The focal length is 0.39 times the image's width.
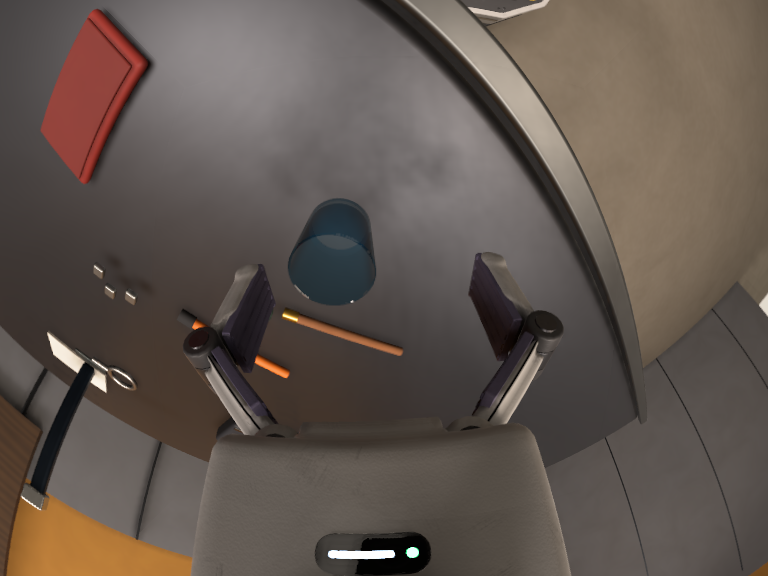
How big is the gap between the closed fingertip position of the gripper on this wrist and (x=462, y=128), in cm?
13.6

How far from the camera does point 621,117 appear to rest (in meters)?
0.83

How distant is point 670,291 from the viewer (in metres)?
1.52

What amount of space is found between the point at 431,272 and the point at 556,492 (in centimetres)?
341.1

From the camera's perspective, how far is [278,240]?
237 mm

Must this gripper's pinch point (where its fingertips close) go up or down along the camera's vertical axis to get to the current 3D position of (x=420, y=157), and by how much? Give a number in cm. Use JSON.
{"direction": "up", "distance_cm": 9.0}

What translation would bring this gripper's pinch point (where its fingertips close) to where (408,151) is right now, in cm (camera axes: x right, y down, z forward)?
(2.4, -9.3, 6.1)

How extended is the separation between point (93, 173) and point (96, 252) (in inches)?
3.94

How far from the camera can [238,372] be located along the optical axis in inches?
3.26

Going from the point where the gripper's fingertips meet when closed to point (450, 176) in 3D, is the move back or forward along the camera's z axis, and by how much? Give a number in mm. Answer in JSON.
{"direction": "forward", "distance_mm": 73}

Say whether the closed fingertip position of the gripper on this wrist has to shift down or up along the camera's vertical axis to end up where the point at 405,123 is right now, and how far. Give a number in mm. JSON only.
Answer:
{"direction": "up", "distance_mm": 110}

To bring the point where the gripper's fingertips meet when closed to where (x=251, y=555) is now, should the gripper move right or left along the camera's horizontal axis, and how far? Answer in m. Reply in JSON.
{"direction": "left", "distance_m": 0.016}

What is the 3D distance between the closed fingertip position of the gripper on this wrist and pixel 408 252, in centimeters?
12.1

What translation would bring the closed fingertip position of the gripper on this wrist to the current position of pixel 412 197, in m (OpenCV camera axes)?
(0.028, -0.065, 0.084)

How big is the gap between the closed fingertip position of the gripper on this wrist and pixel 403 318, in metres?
0.17

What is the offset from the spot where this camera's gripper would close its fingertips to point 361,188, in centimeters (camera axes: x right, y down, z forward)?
(-1.0, -7.0, 7.7)

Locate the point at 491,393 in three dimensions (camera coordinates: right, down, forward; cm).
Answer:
(2.9, 2.9, 7.4)

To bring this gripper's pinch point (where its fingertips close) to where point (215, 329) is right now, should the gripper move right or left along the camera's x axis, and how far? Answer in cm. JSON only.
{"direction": "left", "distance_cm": 5.6}

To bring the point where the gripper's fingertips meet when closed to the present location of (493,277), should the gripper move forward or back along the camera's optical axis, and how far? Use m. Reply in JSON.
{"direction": "back", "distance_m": 0.022}

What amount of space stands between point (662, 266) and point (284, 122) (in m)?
2.27
